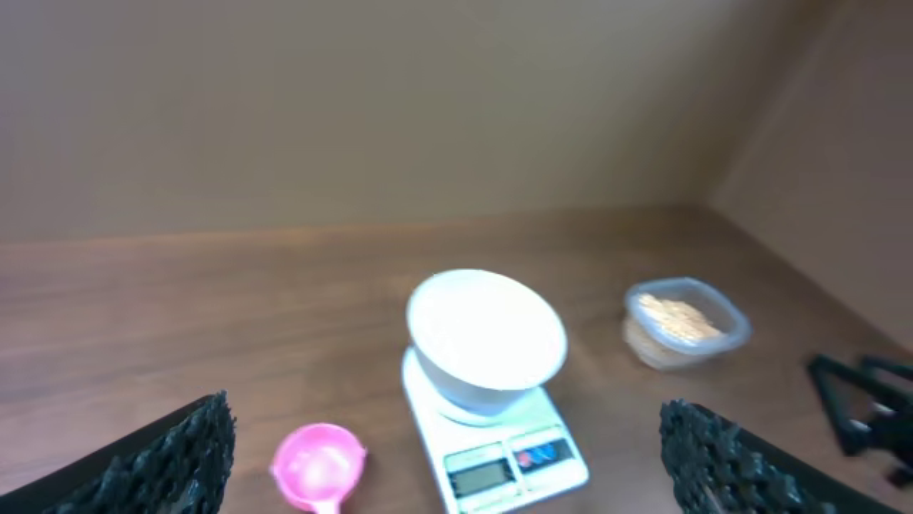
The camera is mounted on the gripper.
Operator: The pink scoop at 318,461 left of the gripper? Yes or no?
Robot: Yes
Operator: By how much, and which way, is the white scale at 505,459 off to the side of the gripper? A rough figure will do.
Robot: 2 inches right
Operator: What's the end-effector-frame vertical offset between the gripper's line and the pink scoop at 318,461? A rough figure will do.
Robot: 11 inches down
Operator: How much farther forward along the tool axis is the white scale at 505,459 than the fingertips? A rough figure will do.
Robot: 10 inches
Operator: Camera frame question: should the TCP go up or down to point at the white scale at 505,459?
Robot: Down
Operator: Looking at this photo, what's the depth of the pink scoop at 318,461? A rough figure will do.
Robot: 17 inches
